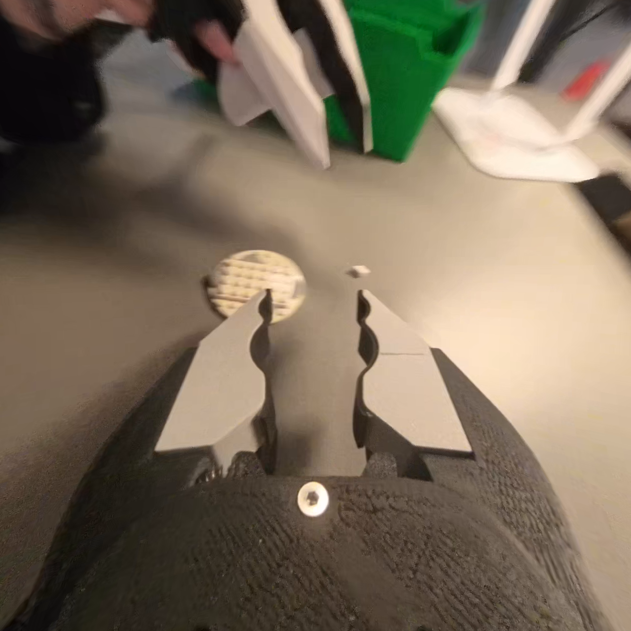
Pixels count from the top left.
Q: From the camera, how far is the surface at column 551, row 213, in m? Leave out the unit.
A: 0.297
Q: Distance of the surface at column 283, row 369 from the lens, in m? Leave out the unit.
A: 0.165
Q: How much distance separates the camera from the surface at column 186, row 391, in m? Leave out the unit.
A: 0.077
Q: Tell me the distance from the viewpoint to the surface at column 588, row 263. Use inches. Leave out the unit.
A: 10.3
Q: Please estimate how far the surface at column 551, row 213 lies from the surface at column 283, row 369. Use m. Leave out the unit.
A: 0.348
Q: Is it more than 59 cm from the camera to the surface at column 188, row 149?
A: No
